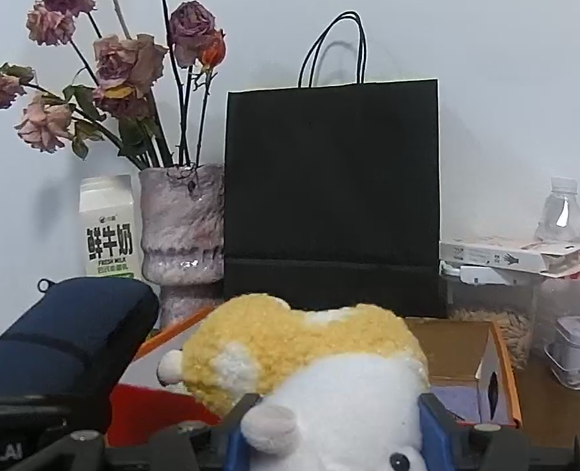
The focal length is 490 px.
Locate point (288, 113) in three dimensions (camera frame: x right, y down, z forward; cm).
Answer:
(-0.4, -13.9, 55.1)

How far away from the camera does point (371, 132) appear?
1.692ft

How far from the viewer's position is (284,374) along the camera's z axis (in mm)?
162

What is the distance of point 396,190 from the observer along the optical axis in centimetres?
51.0

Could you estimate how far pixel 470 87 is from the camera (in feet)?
1.893

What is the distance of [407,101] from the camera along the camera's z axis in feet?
1.619

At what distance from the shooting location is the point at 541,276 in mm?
469

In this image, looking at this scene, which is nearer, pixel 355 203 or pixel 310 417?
pixel 310 417

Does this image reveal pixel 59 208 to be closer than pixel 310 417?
No

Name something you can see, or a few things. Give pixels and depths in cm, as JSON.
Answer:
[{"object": "yellow-and-white plush toy", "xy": [325, 394], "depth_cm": 12.4}]

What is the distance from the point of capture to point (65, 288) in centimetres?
23.1

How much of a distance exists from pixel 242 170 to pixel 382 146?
16.6cm

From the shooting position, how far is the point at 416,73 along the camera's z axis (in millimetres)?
598

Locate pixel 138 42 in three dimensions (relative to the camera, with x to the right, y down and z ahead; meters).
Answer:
(-0.171, -0.218, 0.505)

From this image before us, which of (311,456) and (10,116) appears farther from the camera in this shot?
(10,116)

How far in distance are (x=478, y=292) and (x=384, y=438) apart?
1.440 ft

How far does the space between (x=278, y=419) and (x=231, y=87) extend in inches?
24.87

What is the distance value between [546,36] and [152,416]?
2.019ft
